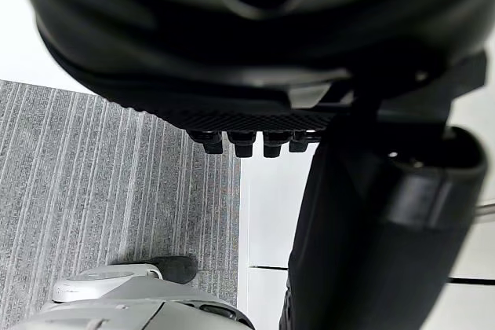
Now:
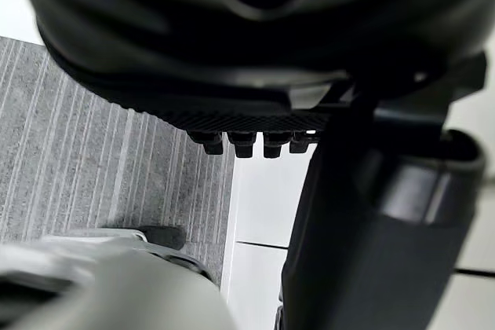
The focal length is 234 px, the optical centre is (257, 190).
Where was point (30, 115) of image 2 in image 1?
[38, 154]
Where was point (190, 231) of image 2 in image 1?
[201, 259]
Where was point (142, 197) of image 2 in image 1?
[151, 228]
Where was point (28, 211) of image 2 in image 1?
[37, 252]
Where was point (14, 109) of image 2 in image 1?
[21, 150]
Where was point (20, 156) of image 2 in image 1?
[28, 196]
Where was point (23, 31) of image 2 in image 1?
[29, 75]
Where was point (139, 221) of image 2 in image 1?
[149, 253]
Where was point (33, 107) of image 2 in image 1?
[40, 146]
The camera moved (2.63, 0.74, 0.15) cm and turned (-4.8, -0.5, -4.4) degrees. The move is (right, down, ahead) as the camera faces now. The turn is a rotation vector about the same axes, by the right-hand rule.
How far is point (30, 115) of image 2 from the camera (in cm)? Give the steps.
In image 1: (38, 154)
Lens distortion: small
Corrected for the turn = (38, 154) rotated by (4.8, 0.5, 4.4) degrees = (42, 117)
Disparity in x = 42 - 30 = 12 px
Pixels from centre = 42 - 257 = -215 px
Depth = (focal length * move right - pixels from centre * move ahead) / disparity = (234 * 2.63 - (-215) * 0.15) / 12 = (615.42 - (-32.25)) / 12 = 647.67 / 12 = 54.0 cm
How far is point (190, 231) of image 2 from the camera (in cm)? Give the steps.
In image 1: (201, 259)
Lens distortion: small
Corrected for the turn = (201, 259) rotated by (4.8, 0.5, 4.4) degrees = (200, 234)
Disparity in x = 200 - 190 = 10 px
Pixels from centre = 200 - 257 = -57 px
Depth = (focal length * move right - pixels from centre * move ahead) / disparity = (234 * 2.63 - (-57) * 0.15) / 10 = (615.42 - (-8.55)) / 10 = 623.97 / 10 = 62.4 cm
